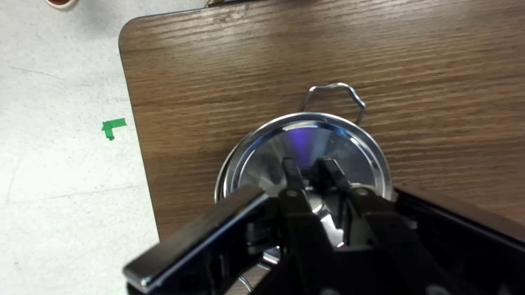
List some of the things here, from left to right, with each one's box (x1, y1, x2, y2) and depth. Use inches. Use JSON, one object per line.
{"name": "green tape", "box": [102, 118, 127, 141], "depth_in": 38.1}
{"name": "silver metal pot", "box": [215, 83, 393, 266], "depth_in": 7.0}

